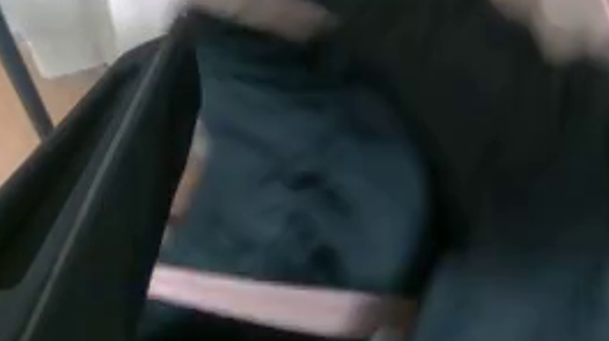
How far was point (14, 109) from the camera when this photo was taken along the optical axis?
153.6 centimetres

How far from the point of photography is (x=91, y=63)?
5.152ft

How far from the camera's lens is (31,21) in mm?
1458

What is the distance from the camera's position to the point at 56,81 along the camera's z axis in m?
1.594
